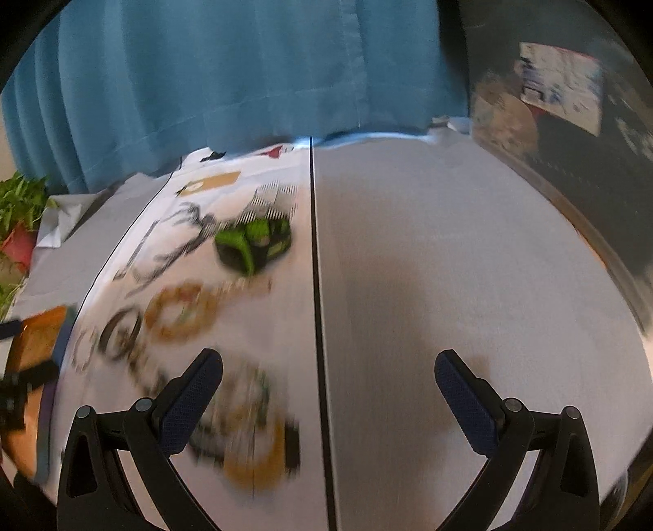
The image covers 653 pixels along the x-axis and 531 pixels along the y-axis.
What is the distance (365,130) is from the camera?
437 millimetres

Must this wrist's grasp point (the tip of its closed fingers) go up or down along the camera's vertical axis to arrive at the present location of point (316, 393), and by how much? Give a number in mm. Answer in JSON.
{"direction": "down", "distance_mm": 35}

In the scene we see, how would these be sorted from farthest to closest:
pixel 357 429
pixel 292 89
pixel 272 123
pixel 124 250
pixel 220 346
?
pixel 272 123 → pixel 292 89 → pixel 124 250 → pixel 220 346 → pixel 357 429

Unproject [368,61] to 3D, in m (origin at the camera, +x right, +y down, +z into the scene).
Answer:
(0.074, -0.387, 0.327)

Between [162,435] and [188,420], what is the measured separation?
0.017 m

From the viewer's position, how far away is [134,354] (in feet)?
0.534

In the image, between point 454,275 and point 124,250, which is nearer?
point 454,275

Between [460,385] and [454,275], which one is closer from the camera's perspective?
[460,385]

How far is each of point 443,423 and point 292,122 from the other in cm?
49.2

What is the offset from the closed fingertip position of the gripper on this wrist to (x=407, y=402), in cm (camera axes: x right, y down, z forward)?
(4.6, 3.8, 0.1)

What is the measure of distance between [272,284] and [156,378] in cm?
12.5

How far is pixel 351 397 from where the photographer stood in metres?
0.137

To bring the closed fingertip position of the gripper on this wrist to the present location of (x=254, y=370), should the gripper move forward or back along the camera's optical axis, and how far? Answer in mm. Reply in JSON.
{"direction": "forward", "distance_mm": 24}

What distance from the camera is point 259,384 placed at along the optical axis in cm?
14.6

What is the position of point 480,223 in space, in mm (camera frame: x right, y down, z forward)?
(169, -58, 236)

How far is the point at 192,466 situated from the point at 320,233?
0.225m

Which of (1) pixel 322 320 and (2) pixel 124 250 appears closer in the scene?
(1) pixel 322 320

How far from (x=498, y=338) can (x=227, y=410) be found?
0.191 metres

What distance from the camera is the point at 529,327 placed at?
5.78 inches

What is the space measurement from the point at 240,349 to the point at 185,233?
19.4 cm

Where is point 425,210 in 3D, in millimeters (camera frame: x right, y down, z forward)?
(108, -73, 258)

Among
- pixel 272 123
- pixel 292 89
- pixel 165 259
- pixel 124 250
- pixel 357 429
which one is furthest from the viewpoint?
pixel 272 123

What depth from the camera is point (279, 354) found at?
6.33 inches

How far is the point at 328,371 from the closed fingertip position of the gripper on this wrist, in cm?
3.1

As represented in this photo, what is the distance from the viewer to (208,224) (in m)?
0.283

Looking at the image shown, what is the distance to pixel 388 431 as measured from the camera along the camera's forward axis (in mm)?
119

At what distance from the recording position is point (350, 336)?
16.6cm
